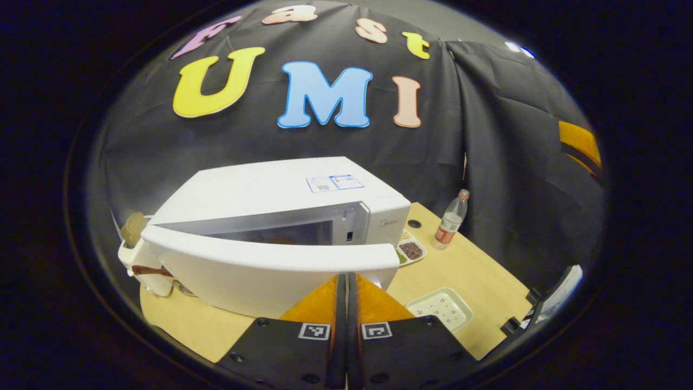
The distance between the camera and the pale square tray @ (441, 309) comes out to 293 mm.
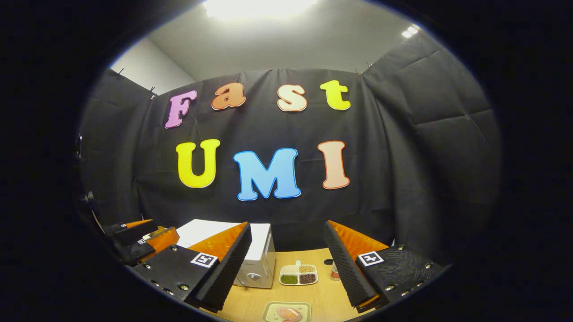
The distance between the camera and the surface at (269, 83) comes out to 819 mm.
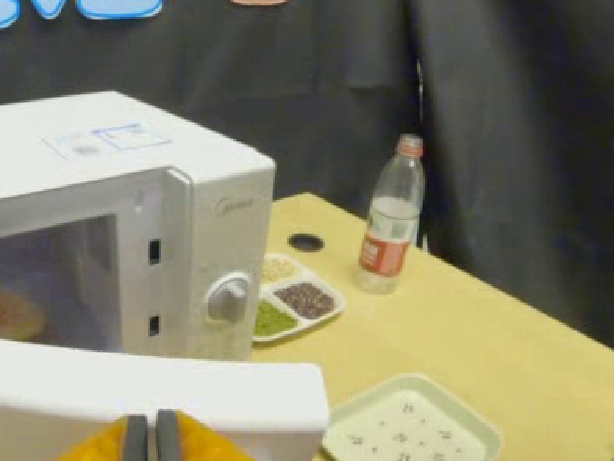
The distance between the camera and the pale speckled plate @ (408, 436) comes out to 460 mm.
